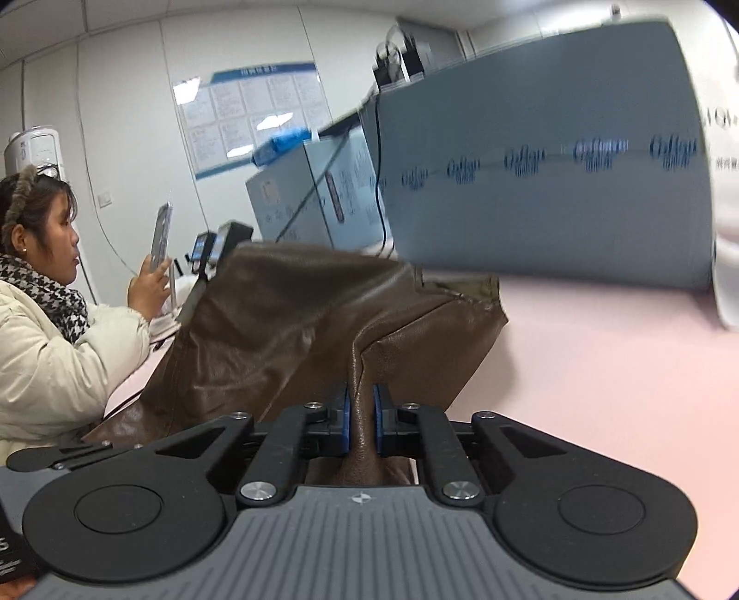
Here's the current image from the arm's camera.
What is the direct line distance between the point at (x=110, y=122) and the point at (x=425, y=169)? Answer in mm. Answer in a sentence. The point at (x=425, y=169) lies at a distance from the point at (x=110, y=122) of about 2499 millimetres.
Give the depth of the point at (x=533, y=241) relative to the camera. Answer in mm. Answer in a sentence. Measured from the camera, the point at (x=533, y=241) is 399 millimetres away.
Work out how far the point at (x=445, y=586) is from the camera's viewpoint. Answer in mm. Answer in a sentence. Seen from the camera, the point at (x=445, y=586) lies at a depth of 34 millimetres.
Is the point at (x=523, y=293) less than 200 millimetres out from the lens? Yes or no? No.
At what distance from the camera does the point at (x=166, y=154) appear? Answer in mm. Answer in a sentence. The point at (x=166, y=154) appears at a camera distance of 2014 millimetres.
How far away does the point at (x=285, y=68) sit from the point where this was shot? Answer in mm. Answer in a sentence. The point at (x=285, y=68) lies at roughly 2373 millimetres from the camera.
